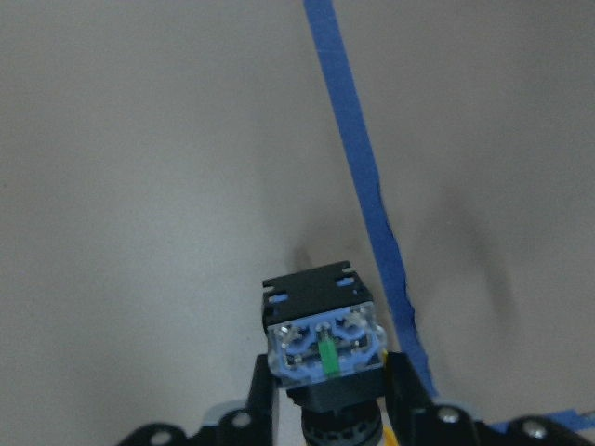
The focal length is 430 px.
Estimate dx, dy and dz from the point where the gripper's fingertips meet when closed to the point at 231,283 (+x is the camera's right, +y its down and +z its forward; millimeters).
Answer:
(-40, -33, 20)

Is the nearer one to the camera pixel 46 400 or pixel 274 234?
pixel 274 234

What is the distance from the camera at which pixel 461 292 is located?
0.17 metres

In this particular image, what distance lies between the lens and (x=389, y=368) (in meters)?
0.15

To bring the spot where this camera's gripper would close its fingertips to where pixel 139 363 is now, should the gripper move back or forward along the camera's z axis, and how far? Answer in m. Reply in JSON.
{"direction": "forward", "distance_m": 0.034}

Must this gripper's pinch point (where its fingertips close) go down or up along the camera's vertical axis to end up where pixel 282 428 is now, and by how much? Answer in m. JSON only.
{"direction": "down", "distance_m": 0.032}

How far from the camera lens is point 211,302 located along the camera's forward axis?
183 millimetres

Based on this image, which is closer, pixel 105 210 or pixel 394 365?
pixel 394 365

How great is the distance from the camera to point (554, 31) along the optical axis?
5.72 inches

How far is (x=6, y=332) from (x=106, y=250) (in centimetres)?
6.9

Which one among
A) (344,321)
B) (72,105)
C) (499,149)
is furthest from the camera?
(72,105)

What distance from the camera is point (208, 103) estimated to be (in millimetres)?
168

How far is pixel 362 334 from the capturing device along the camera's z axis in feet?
0.43

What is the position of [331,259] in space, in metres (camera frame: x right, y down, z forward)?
(0.013, 0.014, 0.172)

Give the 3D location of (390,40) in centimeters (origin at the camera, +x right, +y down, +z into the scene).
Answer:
(3.3, -6.6, 15.4)

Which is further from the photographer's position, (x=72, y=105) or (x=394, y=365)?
(x=72, y=105)

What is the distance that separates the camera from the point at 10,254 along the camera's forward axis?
7.62 inches

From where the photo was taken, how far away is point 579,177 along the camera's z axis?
153mm

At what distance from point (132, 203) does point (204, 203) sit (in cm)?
3.2

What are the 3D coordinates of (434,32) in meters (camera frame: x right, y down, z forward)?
(0.048, -0.067, 0.151)

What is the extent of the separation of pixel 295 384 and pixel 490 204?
0.10m

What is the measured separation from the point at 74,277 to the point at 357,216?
0.417ft

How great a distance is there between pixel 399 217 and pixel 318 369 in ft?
0.22

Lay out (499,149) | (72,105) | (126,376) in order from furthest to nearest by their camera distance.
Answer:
(126,376) > (72,105) > (499,149)

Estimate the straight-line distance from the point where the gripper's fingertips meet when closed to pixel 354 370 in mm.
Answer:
31

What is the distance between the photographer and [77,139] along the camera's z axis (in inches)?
7.03

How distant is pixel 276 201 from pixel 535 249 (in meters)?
0.10
